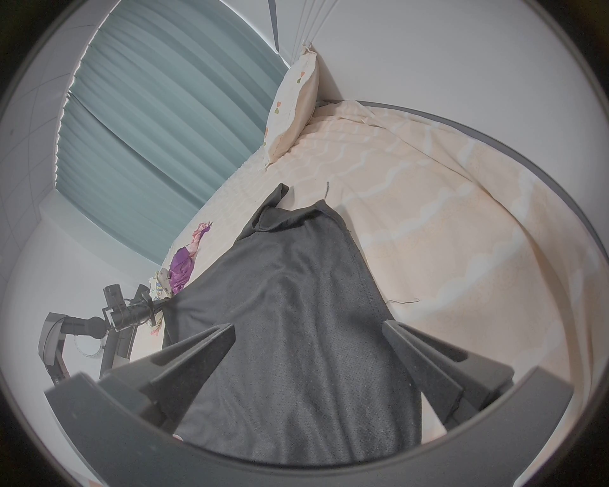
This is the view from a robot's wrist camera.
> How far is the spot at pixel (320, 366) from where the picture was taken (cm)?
11.6
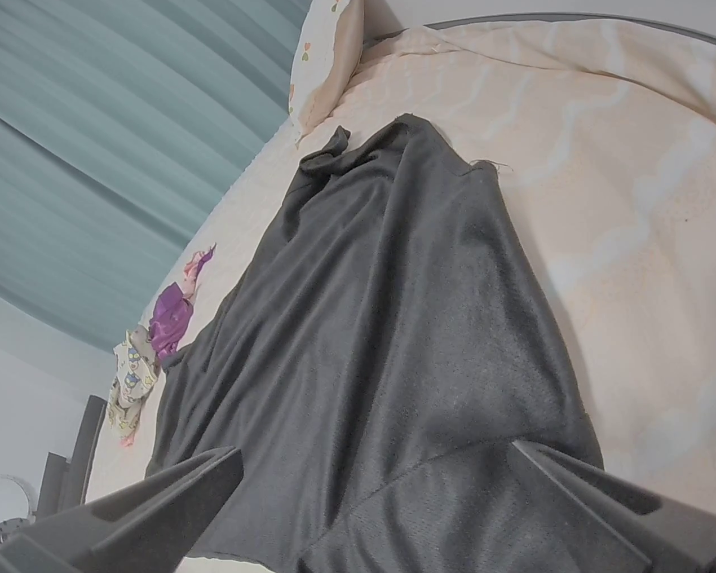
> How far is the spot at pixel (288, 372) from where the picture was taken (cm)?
21.6
